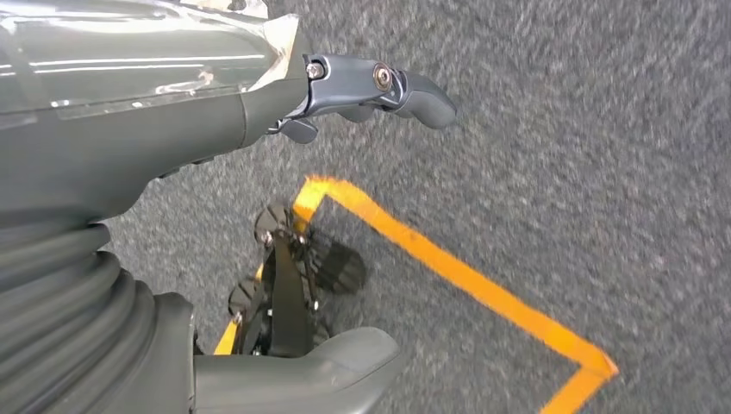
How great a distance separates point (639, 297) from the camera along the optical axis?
1.467ft

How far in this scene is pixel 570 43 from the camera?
401 millimetres

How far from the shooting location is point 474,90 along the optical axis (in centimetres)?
42.8

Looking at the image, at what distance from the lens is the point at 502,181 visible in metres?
0.445

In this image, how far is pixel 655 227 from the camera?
42.7cm

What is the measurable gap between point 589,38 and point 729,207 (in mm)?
245

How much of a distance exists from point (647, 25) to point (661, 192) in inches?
7.16

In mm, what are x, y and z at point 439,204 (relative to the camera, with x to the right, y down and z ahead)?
(92, 0, 465)

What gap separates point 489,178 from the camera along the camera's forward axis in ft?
1.466

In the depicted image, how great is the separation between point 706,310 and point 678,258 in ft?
0.240

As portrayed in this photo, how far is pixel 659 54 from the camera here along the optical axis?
390mm

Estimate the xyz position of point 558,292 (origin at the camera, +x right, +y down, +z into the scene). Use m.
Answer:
(0.241, 0.111, 0.463)

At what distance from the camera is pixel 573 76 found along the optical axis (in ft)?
1.335

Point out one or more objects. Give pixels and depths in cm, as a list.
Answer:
- dark grey carpet [561, 129]: 42.1 cm

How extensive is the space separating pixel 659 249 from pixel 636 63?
21.5cm
